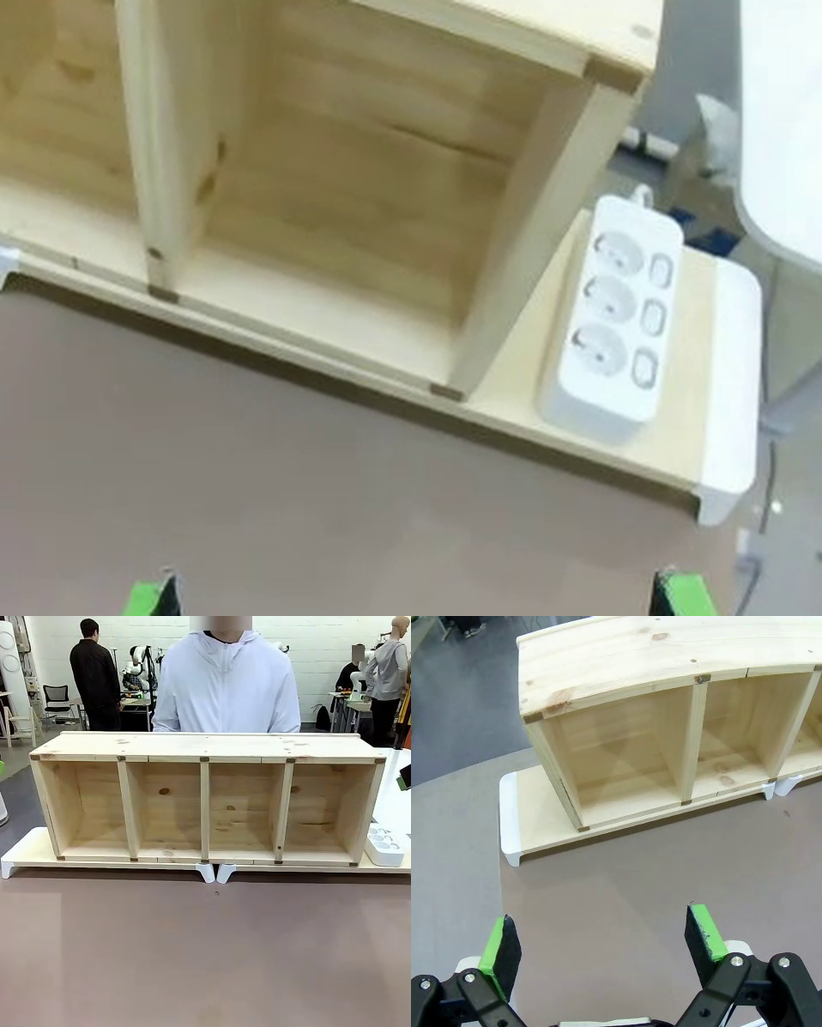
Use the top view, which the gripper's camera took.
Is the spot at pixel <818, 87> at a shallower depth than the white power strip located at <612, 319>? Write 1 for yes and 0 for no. 0
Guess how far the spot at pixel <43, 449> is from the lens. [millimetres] 514 millimetres
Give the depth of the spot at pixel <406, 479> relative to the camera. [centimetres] 55.4 centimetres
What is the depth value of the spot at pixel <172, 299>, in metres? 0.525 metres
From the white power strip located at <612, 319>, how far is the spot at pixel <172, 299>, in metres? 0.283 metres
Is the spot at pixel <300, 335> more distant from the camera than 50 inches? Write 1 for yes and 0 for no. 0
